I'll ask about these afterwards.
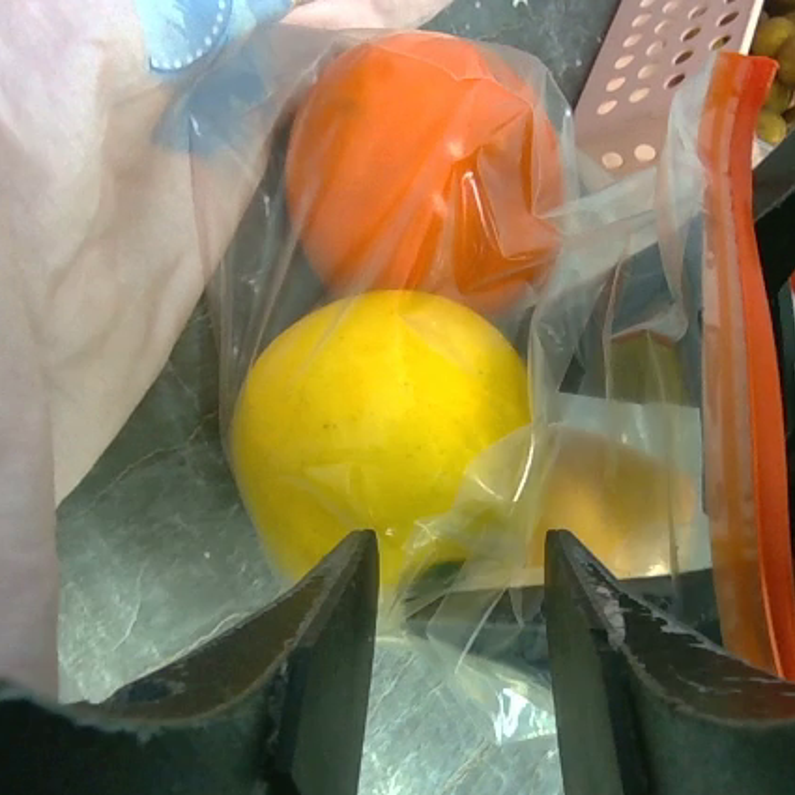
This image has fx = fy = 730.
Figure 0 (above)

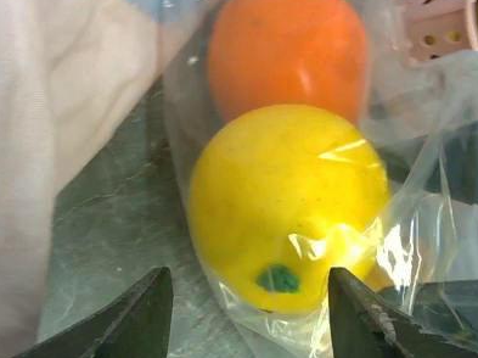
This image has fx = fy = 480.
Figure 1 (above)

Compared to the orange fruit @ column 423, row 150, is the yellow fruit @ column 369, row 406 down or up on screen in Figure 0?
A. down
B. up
A
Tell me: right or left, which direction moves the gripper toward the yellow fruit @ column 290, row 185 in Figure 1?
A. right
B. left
A
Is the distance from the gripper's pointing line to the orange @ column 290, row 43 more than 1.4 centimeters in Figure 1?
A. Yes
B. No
A
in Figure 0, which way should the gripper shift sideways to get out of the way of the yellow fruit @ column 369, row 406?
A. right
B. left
A
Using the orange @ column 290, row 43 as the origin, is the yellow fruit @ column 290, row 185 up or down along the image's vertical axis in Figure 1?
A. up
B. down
B
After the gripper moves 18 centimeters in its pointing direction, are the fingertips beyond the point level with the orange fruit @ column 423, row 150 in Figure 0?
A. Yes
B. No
A
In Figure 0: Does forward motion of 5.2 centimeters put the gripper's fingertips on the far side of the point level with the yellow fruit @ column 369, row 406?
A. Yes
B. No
A
